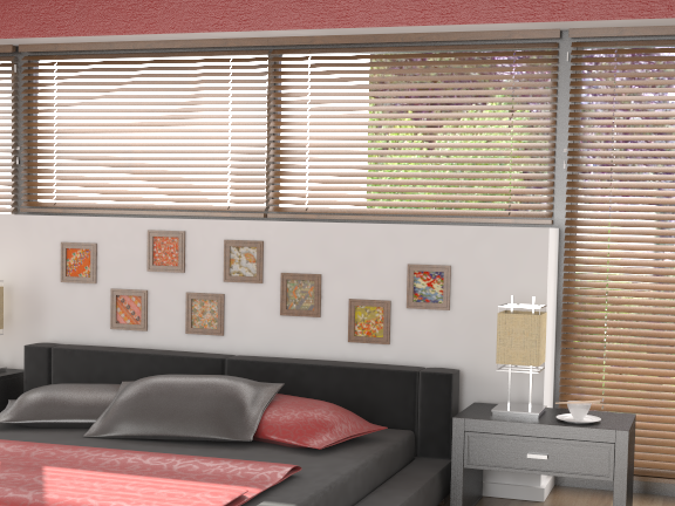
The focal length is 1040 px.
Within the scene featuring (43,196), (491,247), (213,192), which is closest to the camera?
(491,247)

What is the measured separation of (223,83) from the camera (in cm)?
527

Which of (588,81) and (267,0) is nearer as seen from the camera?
(588,81)

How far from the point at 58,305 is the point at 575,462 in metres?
2.73

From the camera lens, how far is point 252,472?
352 centimetres

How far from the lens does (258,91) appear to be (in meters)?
5.28

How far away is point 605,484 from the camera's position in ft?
15.4

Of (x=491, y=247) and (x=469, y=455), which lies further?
(x=491, y=247)

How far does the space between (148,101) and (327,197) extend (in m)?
1.11

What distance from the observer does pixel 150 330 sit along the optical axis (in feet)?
16.8

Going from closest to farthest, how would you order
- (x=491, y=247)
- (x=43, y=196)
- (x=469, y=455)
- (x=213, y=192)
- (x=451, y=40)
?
1. (x=469, y=455)
2. (x=491, y=247)
3. (x=451, y=40)
4. (x=213, y=192)
5. (x=43, y=196)

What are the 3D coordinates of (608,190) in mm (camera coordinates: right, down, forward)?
(1228, -285, 4648)

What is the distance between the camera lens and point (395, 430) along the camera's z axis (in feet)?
14.6

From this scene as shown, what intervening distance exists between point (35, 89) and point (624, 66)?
3068 mm

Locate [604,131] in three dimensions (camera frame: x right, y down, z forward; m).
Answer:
(1.20, -0.55, 4.63)

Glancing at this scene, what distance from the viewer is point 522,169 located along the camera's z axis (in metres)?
4.76

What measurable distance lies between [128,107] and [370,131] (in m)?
1.37

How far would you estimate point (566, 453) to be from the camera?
13.2 feet

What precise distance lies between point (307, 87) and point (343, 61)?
0.22 m

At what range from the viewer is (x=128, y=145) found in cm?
547

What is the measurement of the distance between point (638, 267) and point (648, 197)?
1.06 ft

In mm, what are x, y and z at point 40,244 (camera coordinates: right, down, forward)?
(-1486, -41, 5336)

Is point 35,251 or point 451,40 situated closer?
point 451,40
